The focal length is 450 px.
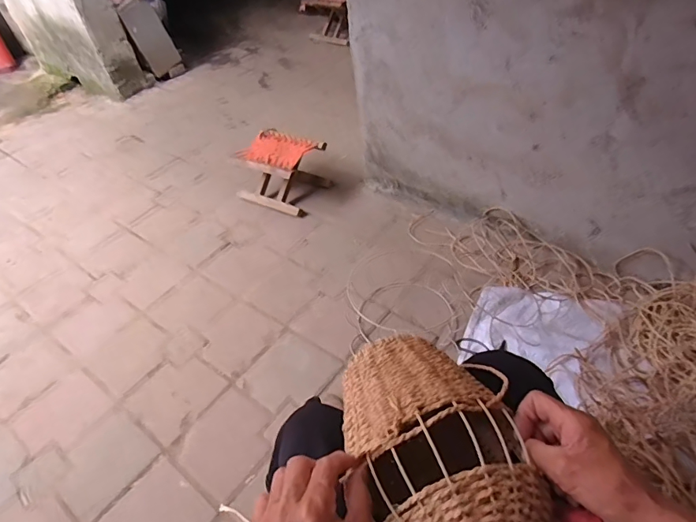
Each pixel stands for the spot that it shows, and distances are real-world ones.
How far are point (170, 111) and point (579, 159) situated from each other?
1973 millimetres

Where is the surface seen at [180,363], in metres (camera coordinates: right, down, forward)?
(-0.441, 0.271, 1.171)

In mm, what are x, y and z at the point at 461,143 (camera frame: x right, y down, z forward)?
(333, -347, 1311)

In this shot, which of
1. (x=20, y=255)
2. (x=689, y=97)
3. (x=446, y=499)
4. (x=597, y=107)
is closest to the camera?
(x=446, y=499)

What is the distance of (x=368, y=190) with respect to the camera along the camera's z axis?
1652 mm

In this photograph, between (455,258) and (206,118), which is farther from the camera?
(206,118)

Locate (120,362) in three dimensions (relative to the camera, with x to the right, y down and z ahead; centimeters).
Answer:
(-61.2, 27.3, 119.8)

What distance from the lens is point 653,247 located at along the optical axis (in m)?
1.15

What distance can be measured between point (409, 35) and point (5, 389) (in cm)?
141.9

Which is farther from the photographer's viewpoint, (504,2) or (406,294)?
(406,294)

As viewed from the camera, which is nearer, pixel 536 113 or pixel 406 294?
pixel 536 113

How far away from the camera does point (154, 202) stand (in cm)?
175.6

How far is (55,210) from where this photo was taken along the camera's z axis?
70.13 inches

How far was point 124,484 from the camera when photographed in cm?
97.1

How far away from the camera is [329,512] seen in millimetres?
331

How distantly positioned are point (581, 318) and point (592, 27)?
65.5cm

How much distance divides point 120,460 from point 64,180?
143.1 cm

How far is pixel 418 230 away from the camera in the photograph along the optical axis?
1.48 metres

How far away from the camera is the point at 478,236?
141.3cm

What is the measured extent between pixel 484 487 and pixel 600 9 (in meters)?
0.96

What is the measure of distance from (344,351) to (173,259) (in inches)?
28.34

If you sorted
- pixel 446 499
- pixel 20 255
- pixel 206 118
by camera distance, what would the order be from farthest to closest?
pixel 206 118 > pixel 20 255 > pixel 446 499

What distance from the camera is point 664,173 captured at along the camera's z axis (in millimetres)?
1033
